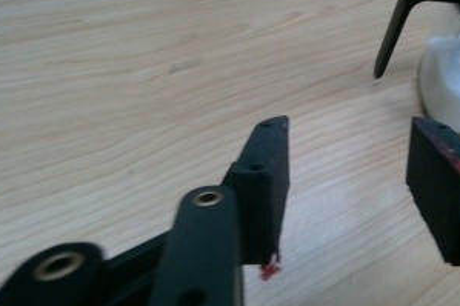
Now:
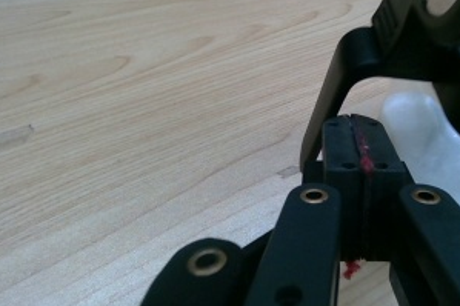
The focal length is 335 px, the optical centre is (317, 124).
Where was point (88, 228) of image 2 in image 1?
[246, 105]
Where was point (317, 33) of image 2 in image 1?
[375, 10]
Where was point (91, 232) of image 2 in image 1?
[248, 107]
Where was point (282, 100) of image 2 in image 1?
[353, 49]
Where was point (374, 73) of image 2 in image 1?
out of view
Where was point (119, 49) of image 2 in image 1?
[240, 19]
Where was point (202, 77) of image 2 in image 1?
[297, 35]
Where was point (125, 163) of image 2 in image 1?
[259, 77]
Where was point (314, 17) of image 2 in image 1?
[372, 1]
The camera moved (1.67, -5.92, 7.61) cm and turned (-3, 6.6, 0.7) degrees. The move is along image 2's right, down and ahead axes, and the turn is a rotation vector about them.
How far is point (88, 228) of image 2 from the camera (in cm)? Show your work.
In image 1: (246, 105)
Lens distortion: small
Without the rotation = (246, 105) rotated by (3, -6.6, -0.7) degrees = (204, 88)
Disparity in y = 88 - 228 = -140 px
Pixels from centre = 88 - 124 = -36 px
Depth = (focal length · move down - pixels from centre · move ahead) / disparity = (335 · (-5.92) - (-36) · 7.61) / (-140) = (-1983.2 - (-273.96)) / (-140) = -1709.24 / (-140) = 12.2 cm
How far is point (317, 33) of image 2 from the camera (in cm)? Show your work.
In image 1: (375, 10)
Lens distortion: small
Without the rotation = (375, 10) rotated by (3, -6.6, -0.7) degrees = (335, -9)
Disparity in y = -9 - 33 = -42 px
Pixels from centre = -9 - 124 = -133 px
Depth = (focal length · move down - pixels from centre · move ahead) / disparity = (335 · (-5.92) - (-133) · 7.61) / (-42) = (-1983.2 - (-1012.13)) / (-42) = -971.07 / (-42) = 23.1 cm
